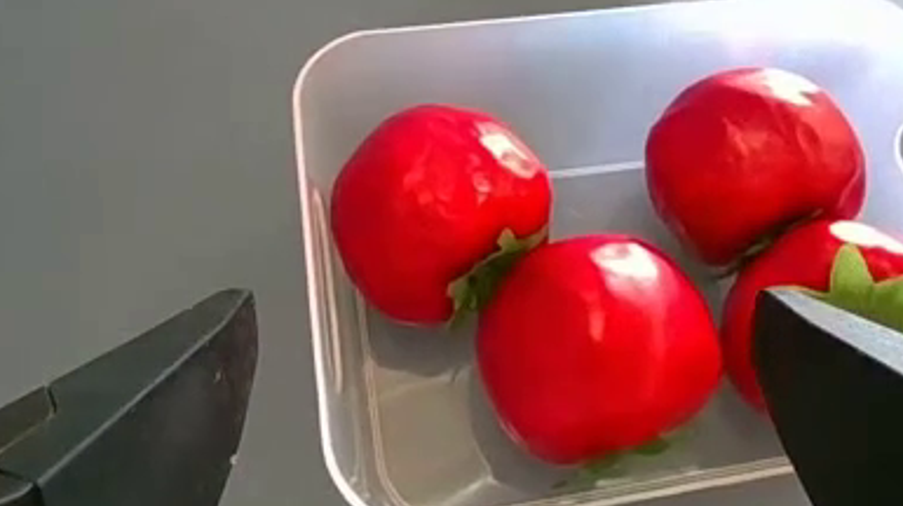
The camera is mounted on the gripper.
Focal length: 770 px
**Question:** how far do the fingers have to go forward to get to the red fruits at pixel column 437, row 207
Round it.
**Answer:** approximately 11 centimetres

**Question:** Relative to the TCP, is the red fruits at pixel column 437, row 207 off to the right?
**Answer:** no

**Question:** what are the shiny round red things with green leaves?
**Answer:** Tomatoes, possibly fake ones

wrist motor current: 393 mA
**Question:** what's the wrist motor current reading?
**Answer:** The wrist motor current is 393 mA.

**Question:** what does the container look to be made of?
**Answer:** It looks like clear plastic.

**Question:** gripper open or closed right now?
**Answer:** Open

